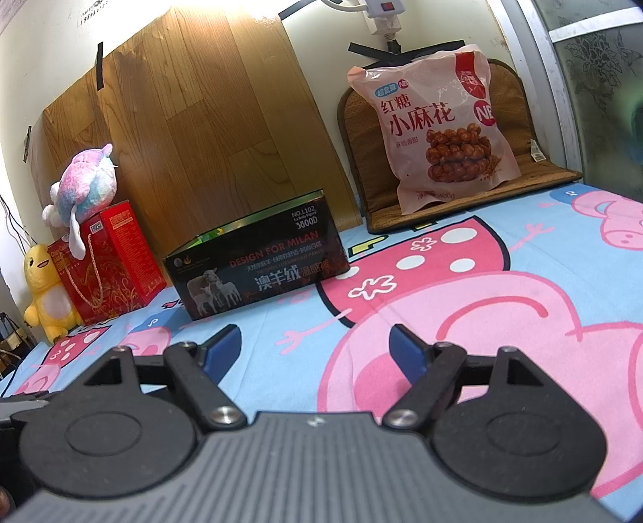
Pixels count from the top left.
distance camera to the point at (311, 352) (inches): 8.2
the point at (363, 320)/the point at (369, 348) closer to camera: point at (369, 348)
the point at (547, 328) z-depth (inches): 5.3
which nearer the point at (383, 396) or the point at (243, 357): point at (383, 396)
